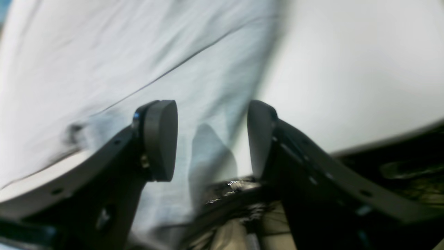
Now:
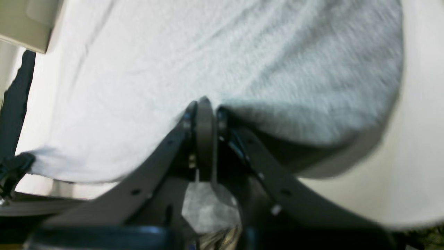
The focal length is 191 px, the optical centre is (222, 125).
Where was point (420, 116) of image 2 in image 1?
[344, 31]
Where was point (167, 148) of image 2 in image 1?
on the gripper
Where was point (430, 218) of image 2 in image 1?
[378, 139]
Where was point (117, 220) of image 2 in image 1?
on the gripper
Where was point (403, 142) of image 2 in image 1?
[333, 63]
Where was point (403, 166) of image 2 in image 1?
[338, 89]
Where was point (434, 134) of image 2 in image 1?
[362, 45]
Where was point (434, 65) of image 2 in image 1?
out of view
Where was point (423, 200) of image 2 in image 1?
[367, 121]
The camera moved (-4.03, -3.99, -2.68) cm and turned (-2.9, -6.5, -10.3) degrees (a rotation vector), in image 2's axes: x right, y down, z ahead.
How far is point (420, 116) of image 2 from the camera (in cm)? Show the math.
In image 1: (344, 31)
Lens distortion: small
Corrected for the turn = (344, 31) rotated by (2.9, 6.5, 10.3) degrees = (399, 38)
Disparity in y = 38 − 116 = -78 px
Pixels from centre = 38 − 125 = -87 px
Depth = (focal length × move down − pixels from centre × move ahead) ÷ disparity = (191 × (-3.99) − (-87) × (-2.68)) ÷ (-78) = (-762.09 − 233.16) ÷ (-78) = -995.25 ÷ (-78) = 12.8 cm
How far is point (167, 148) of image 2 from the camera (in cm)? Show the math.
In image 1: it moves with the camera, so can't triangulate
Depth by eye ≈ 7.9 cm
